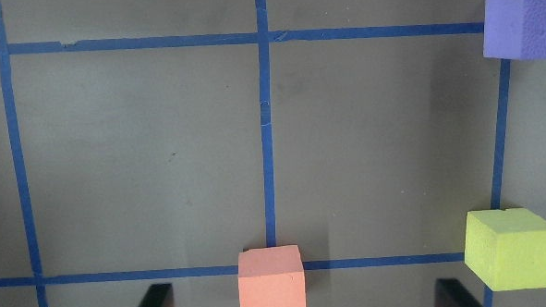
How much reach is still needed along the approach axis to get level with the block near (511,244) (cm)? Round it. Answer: 23 cm
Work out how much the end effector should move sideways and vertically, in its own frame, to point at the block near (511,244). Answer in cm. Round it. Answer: 21 cm right, 7 cm down
